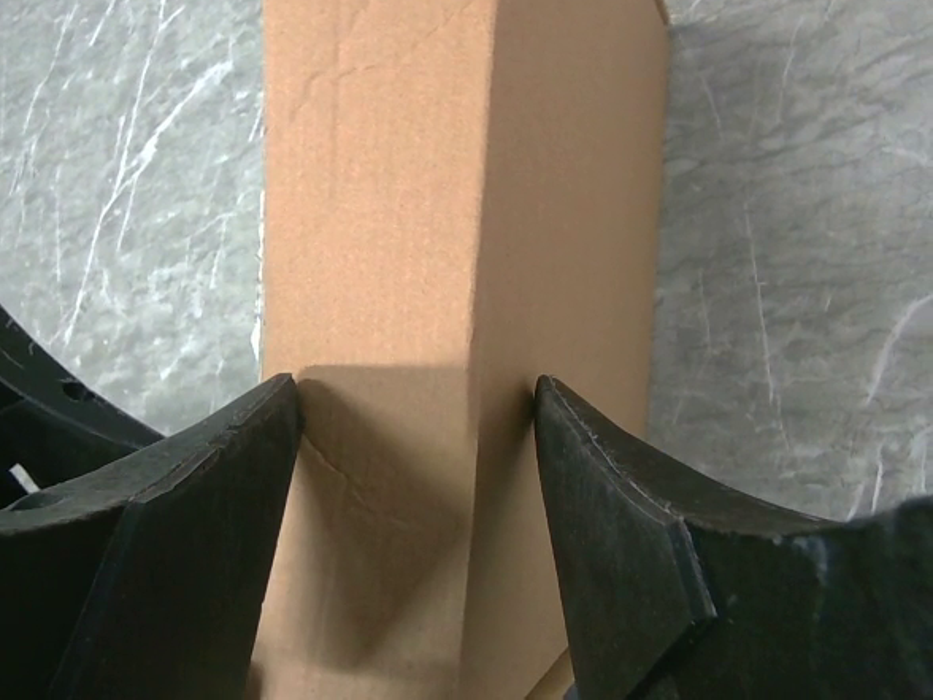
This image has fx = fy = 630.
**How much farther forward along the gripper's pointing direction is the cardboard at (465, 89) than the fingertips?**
39 mm.

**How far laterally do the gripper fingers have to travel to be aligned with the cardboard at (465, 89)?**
Looks like 11 mm right.

